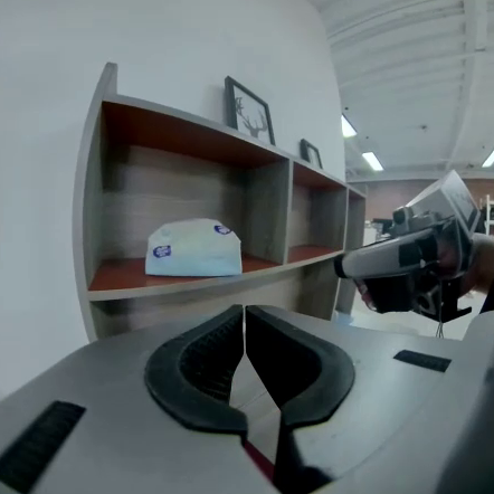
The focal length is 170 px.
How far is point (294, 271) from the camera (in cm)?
55.9
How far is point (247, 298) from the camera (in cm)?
44.2
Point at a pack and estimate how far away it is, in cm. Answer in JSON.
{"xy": [193, 248], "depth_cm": 21.5}
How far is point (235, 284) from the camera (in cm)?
41.2
